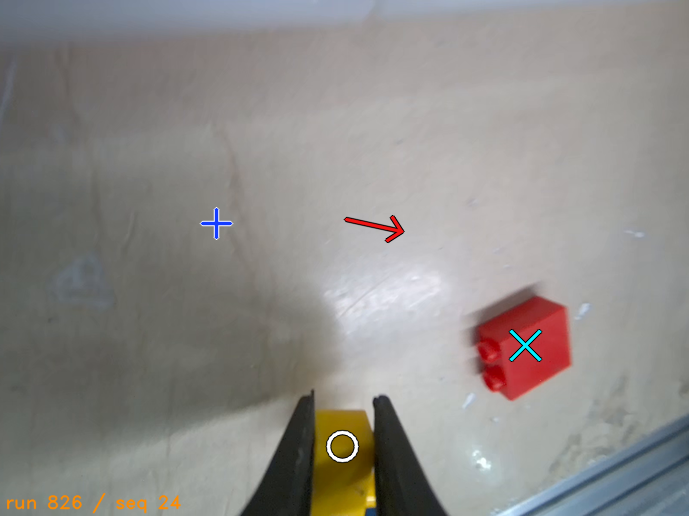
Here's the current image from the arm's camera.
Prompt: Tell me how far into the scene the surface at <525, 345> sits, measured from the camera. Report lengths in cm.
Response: ~13.1 cm.

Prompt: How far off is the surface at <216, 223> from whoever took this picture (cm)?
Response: ~10.0 cm.

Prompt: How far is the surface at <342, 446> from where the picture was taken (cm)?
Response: ~8.1 cm.

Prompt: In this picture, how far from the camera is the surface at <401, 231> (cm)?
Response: ~12.0 cm.

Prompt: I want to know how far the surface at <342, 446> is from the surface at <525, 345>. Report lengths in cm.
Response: ~9.7 cm.

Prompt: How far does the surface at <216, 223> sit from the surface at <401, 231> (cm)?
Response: ~7.1 cm.

